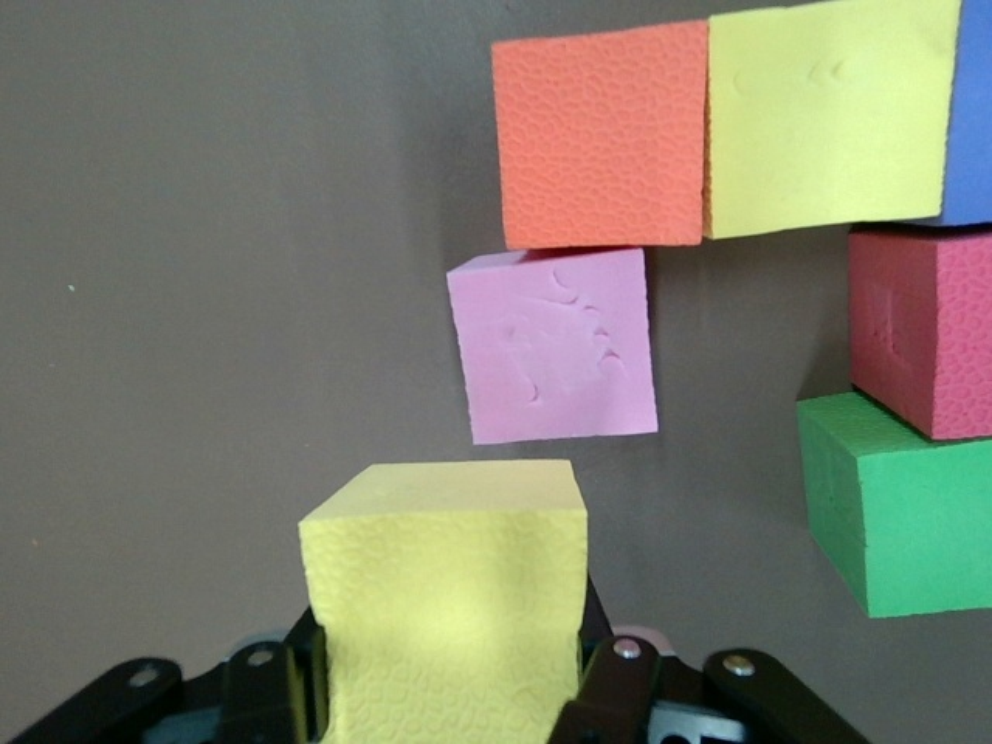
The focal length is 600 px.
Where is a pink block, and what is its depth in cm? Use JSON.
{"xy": [554, 344], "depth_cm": 19.6}
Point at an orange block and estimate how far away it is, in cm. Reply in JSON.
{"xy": [597, 138], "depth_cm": 17.5}
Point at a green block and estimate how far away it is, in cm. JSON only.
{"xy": [899, 506], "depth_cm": 19.2}
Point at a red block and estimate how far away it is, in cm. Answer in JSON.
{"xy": [923, 334], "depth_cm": 18.2}
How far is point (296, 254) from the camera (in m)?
0.262
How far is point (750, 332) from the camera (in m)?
0.243
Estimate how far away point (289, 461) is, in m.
0.292
